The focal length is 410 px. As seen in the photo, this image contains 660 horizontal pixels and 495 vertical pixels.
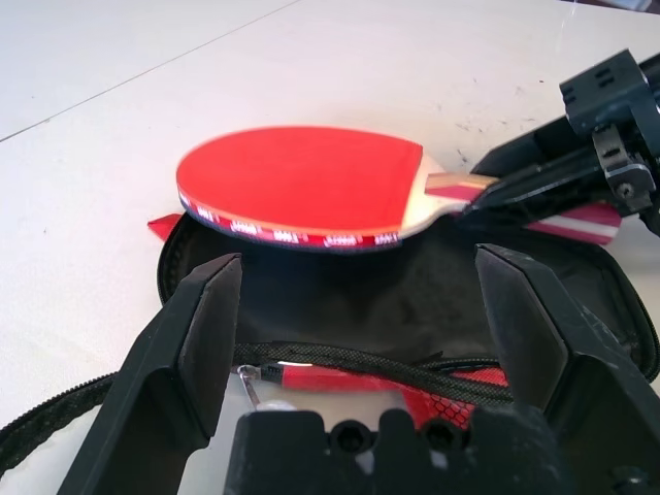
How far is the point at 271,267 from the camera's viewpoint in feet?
0.783

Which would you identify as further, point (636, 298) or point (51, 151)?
point (51, 151)

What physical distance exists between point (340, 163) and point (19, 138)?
0.872 ft

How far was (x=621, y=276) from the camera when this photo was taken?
0.225 meters

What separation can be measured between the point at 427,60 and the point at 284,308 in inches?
14.02

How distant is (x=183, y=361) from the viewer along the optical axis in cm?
7.7

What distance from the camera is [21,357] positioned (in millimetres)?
198

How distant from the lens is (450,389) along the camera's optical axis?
6.63 inches

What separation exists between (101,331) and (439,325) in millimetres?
176

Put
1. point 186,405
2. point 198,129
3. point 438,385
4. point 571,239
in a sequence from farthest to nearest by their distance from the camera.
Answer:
point 198,129 → point 571,239 → point 438,385 → point 186,405

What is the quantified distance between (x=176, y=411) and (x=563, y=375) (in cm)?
7.4

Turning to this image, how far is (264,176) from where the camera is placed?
0.766ft

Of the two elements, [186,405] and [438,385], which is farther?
[438,385]

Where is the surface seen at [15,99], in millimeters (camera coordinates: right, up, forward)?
(-280, 134, 361)

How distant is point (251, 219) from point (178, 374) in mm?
134

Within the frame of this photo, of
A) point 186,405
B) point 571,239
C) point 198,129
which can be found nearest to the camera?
point 186,405

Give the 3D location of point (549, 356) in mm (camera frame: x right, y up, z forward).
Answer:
(43, -21, 79)

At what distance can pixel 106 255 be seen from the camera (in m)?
0.244

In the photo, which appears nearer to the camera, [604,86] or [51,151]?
[604,86]

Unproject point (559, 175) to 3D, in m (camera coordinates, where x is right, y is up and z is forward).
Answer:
(0.111, 0.036, 0.197)

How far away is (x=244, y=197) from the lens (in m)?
0.218

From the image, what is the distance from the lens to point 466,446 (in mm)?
60

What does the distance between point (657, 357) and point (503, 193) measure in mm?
105
